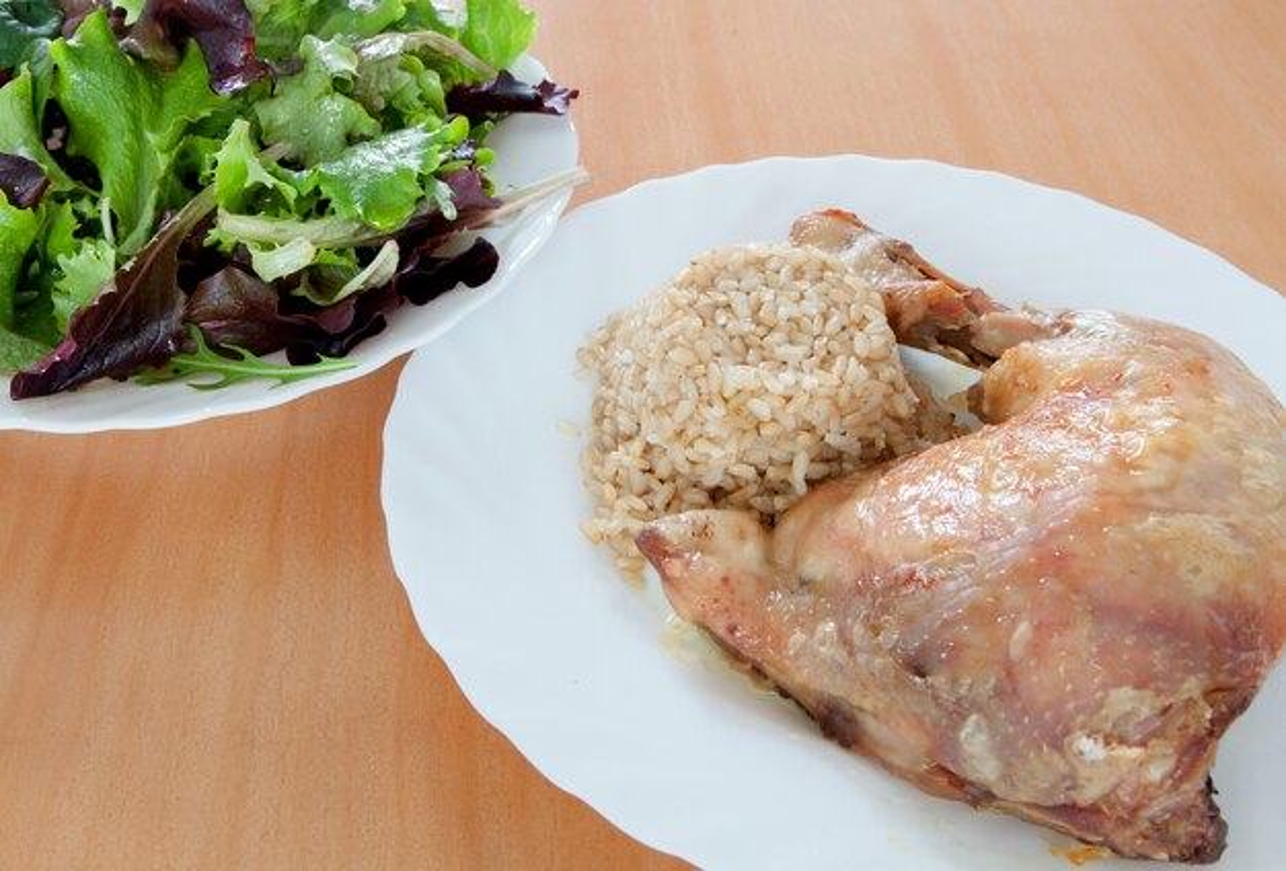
Looking at this photo, what's the depth of the red lettuce leaf at pixel 122,317? Round it. Answer: About 0.44 meters.
Looking at this photo, what's the depth of the green lettuce leaf at pixel 128,120? Round it. Answer: About 0.47 meters.
Looking at this photo, what's the depth of the rice portion at pixel 742,393? Round it. Answer: About 0.45 meters.
